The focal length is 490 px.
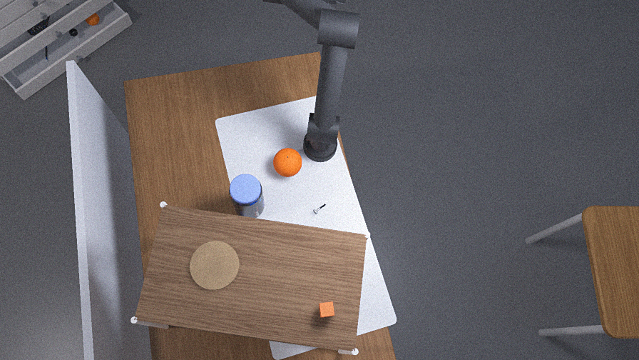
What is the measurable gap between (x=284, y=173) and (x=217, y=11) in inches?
55.98

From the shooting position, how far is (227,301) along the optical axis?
968mm

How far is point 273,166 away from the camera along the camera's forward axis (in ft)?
4.343

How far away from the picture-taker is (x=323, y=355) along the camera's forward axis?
120.7 centimetres

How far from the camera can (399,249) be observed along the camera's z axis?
2070 mm

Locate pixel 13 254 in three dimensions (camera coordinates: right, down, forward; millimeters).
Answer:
(-1229, 299, 1962)

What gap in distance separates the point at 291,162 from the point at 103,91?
4.414ft

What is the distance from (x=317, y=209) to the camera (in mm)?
1315

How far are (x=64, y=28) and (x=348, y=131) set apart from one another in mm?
1348

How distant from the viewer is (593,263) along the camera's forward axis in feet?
5.366

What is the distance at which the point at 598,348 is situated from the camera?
1.990 m

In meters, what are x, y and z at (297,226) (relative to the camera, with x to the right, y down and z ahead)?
(-0.046, 0.098, 1.027)

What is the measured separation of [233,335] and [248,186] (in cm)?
36.7

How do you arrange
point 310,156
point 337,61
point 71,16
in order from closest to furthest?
point 337,61 → point 310,156 → point 71,16

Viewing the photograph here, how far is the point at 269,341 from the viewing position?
3.961 ft

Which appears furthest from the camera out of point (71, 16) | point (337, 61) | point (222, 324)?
point (71, 16)

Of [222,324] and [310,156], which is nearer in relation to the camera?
[222,324]

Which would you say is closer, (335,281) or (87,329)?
(335,281)

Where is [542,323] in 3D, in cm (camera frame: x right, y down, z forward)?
(91.6, 59.0, 200.8)

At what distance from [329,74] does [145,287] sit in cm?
58.8

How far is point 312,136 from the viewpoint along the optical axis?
1243mm

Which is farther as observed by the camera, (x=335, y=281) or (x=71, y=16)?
(x=71, y=16)

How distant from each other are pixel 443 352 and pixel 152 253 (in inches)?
54.27
